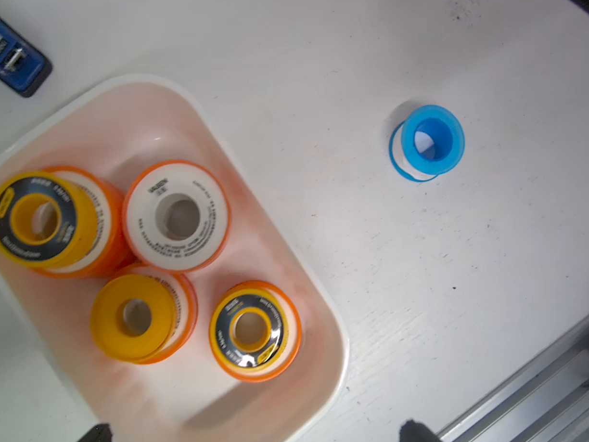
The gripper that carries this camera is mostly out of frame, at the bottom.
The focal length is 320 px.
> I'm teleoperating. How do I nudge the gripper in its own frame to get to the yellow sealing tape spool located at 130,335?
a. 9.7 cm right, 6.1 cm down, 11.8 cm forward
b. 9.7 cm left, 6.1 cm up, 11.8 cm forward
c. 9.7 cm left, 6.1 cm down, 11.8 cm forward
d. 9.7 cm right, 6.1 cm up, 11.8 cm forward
c
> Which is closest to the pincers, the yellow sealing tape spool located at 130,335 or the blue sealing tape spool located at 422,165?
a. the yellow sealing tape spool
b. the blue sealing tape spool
a
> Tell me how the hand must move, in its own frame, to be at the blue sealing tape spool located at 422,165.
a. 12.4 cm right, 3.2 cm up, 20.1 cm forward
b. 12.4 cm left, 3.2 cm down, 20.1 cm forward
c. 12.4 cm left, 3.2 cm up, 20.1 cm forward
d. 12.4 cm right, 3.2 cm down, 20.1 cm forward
a
